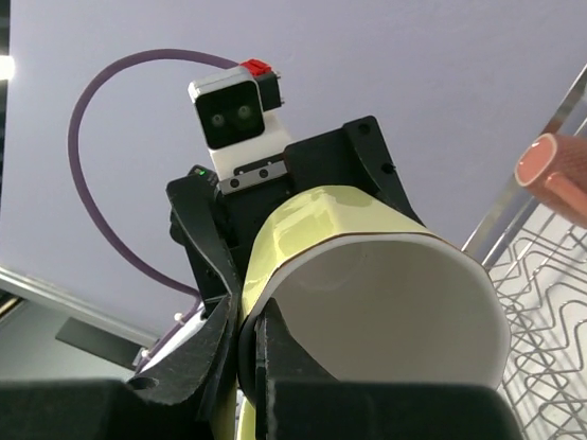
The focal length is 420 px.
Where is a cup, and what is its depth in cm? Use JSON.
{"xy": [556, 169], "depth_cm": 36.7}
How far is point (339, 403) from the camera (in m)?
0.033
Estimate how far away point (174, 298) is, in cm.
84.3
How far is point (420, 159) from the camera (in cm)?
63.3
